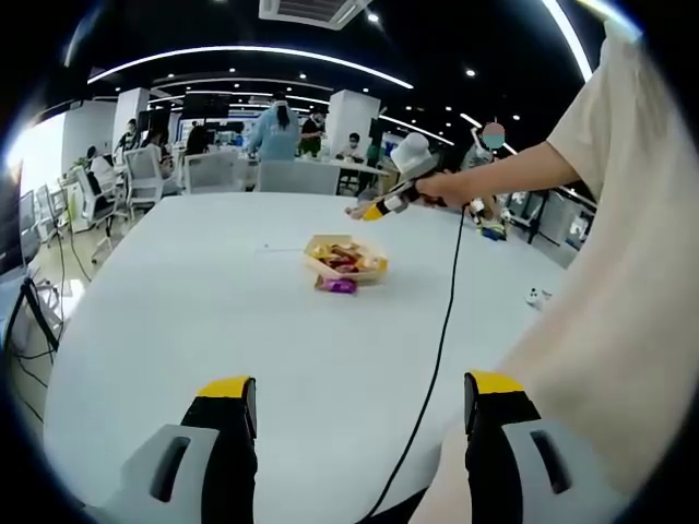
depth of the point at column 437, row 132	198.0 inches
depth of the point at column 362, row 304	17.7 inches
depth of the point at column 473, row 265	29.8 inches
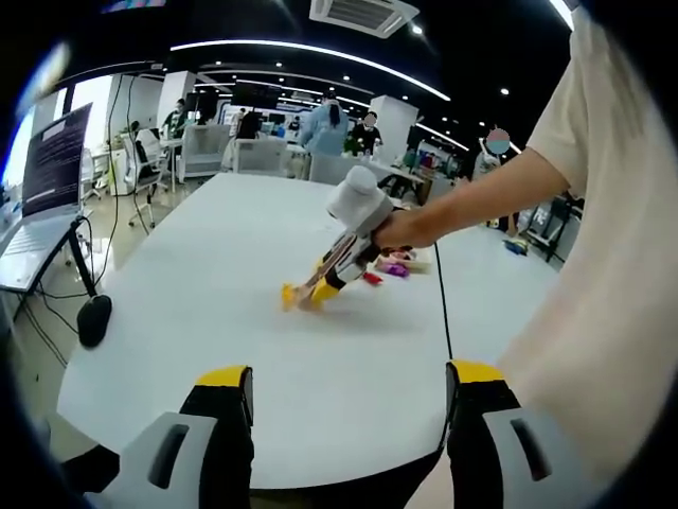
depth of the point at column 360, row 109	215.3 inches
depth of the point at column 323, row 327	13.2 inches
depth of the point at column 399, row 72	118.1 inches
